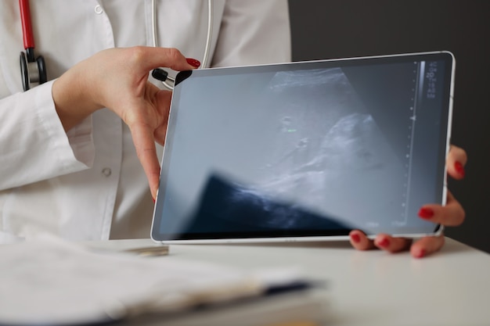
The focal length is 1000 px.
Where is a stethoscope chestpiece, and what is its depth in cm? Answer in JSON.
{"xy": [32, 69], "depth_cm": 112.3}
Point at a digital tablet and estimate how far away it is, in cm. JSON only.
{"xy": [306, 150], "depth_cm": 91.5}
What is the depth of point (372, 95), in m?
0.911
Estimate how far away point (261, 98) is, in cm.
95.0
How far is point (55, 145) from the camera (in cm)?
109.5
